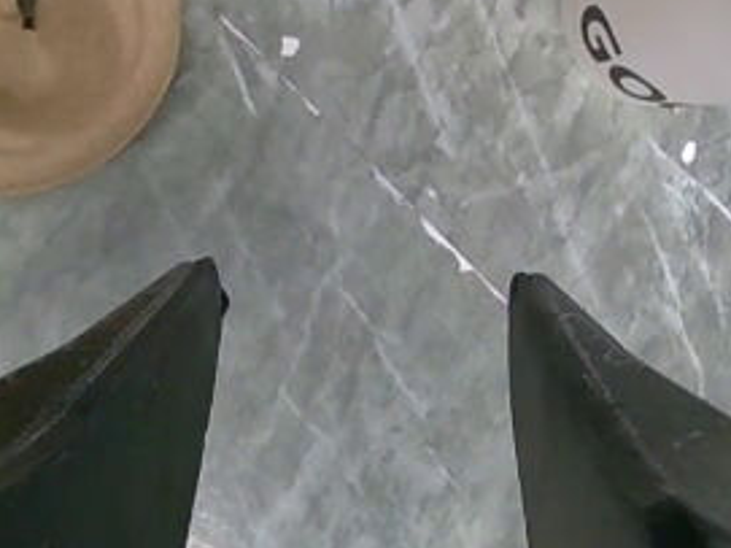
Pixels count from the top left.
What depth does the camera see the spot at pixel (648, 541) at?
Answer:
~2.7 inches
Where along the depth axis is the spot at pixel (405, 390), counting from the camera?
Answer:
~12.6 inches
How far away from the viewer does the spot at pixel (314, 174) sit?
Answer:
~12.2 inches
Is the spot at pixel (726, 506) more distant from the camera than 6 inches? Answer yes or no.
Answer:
No
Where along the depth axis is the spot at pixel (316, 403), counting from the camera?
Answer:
~12.2 inches
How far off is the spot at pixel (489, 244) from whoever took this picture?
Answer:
~12.9 inches
